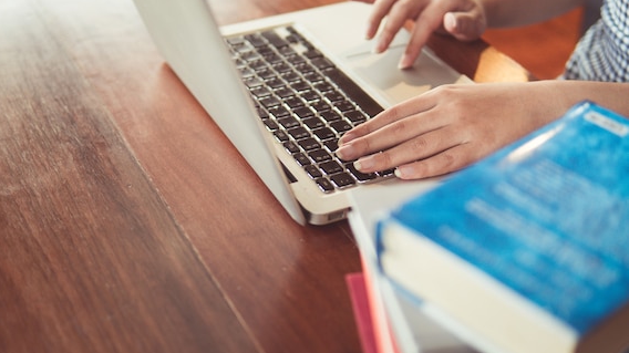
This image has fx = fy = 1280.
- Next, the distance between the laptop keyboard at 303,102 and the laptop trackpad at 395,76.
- 9.3 cm.
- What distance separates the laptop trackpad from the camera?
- 109.7 cm.
